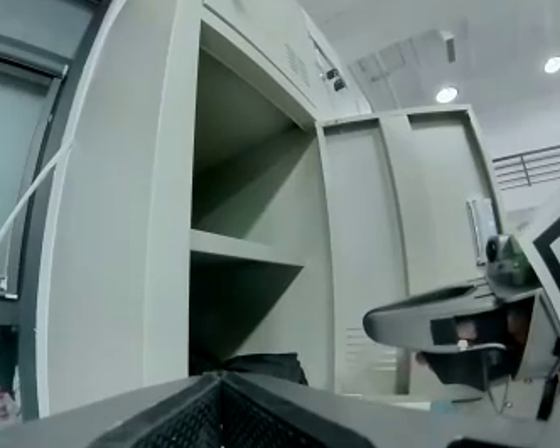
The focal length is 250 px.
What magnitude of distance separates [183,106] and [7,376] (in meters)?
0.926

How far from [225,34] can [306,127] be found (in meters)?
0.202

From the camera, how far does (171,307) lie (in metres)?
0.131

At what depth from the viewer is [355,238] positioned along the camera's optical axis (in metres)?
0.369

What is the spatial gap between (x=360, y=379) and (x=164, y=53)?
43.1 cm

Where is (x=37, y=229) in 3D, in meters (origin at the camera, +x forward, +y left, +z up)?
(0.492, 0.647, -0.006)

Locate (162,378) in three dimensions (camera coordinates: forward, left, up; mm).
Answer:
(116, 61, -87)

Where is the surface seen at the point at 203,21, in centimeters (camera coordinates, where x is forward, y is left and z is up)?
(21.8, 6.7, 21.2)

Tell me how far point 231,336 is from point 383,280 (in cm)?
28.2

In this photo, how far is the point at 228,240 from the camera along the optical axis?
264mm

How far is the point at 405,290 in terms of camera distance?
33.3 cm

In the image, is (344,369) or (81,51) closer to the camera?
(344,369)

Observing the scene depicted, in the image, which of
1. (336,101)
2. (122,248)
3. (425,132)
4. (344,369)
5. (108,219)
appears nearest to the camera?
(122,248)

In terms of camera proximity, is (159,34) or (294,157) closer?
(159,34)

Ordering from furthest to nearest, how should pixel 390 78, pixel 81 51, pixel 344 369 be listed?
1. pixel 390 78
2. pixel 81 51
3. pixel 344 369

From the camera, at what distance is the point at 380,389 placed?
305 mm

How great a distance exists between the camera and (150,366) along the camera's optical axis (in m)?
0.112

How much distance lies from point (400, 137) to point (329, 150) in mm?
109

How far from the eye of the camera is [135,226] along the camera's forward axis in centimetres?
14.1

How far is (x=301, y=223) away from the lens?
1.362ft

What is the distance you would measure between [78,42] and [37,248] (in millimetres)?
901

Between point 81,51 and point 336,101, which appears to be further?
point 81,51

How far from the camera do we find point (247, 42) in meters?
0.279
